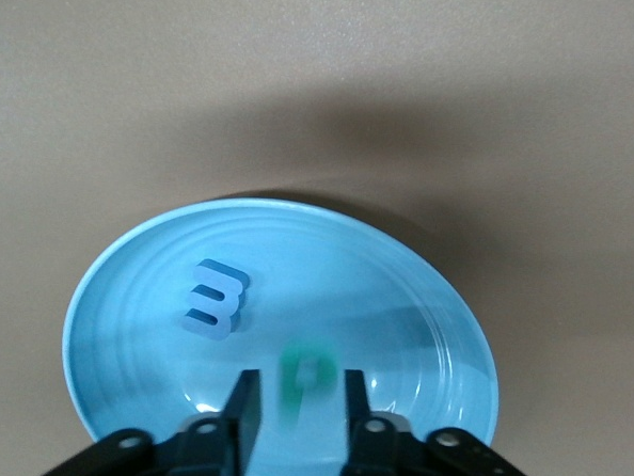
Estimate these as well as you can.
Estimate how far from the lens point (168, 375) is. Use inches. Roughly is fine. The camera is 8 in from point (168, 375).
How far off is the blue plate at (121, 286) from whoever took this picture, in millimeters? It's about 186 mm away.
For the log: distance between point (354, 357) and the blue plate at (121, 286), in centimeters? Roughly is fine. Close to 11 cm.
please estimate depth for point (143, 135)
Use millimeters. The depth is 174 mm.
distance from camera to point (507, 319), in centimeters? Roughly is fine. The camera is 19 cm from point (507, 319).
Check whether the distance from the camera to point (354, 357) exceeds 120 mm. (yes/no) Yes
